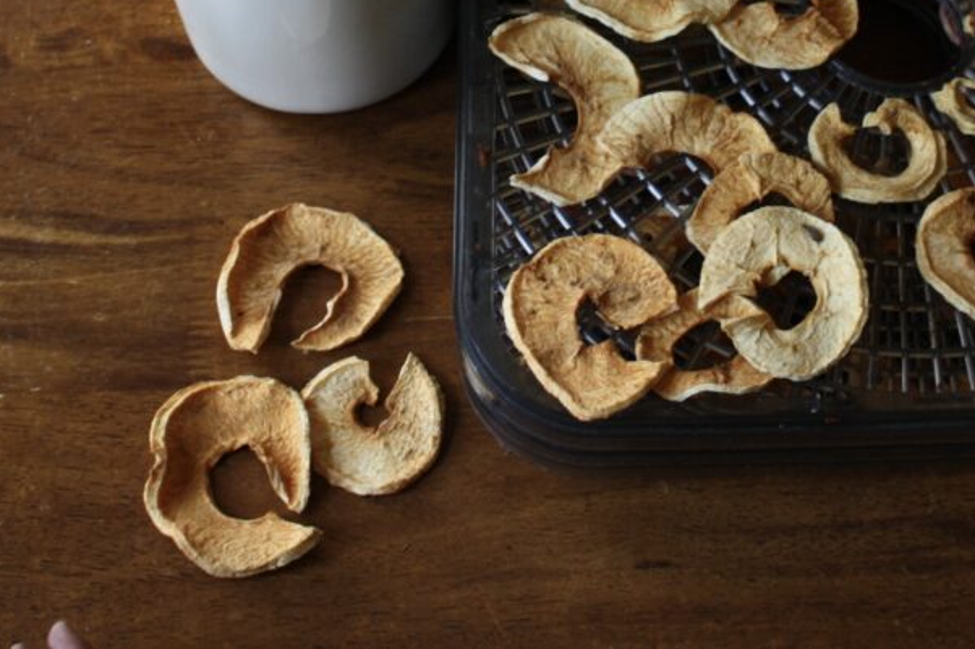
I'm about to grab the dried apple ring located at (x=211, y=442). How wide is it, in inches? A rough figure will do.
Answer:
3 inches.
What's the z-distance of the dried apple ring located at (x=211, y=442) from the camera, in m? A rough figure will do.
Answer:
0.90 meters.
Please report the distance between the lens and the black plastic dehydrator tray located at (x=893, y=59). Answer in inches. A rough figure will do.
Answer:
40 inches.
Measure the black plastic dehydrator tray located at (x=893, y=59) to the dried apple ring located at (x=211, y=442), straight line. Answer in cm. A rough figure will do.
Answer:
31 centimeters.
